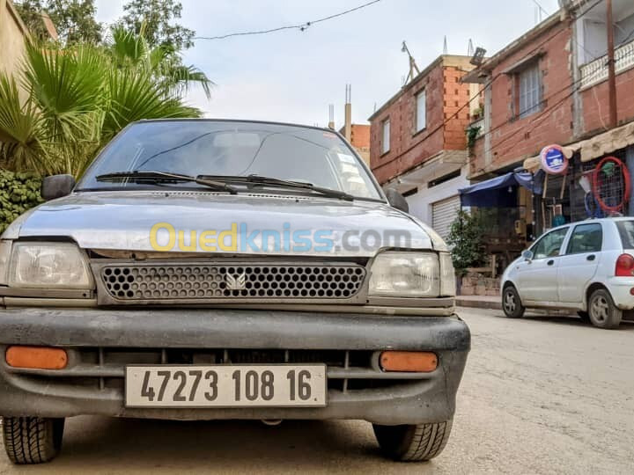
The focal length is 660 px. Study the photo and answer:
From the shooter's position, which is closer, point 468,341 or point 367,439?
point 468,341

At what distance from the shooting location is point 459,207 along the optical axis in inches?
849

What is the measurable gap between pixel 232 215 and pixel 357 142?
43.0 meters

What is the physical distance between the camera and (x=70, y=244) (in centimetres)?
232

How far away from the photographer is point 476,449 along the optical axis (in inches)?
121

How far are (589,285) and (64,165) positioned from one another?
7.22m

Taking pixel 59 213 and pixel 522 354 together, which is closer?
pixel 59 213

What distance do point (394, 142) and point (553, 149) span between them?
13.0 metres

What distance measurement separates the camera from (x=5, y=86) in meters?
7.65

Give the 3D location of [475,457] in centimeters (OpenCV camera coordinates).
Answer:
(69, 97, 292)

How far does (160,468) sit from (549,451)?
1.74 m

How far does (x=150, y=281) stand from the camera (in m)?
2.30

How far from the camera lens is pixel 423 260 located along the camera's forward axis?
8.26ft

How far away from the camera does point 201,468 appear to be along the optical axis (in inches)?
102

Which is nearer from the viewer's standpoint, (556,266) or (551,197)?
(556,266)

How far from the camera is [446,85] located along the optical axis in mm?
21828

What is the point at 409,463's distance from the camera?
2.76 meters

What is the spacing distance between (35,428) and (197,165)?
57.6 inches

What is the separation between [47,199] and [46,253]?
1026mm

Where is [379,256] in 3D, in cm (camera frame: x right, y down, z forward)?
(23, 7, 247)

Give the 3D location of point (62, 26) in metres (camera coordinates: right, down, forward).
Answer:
(-8.84, -7.35, 22.45)

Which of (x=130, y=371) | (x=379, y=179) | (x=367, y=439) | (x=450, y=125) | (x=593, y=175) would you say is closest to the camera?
(x=130, y=371)

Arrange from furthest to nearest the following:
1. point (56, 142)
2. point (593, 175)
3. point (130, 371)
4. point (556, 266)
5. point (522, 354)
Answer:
1. point (593, 175)
2. point (556, 266)
3. point (56, 142)
4. point (522, 354)
5. point (130, 371)
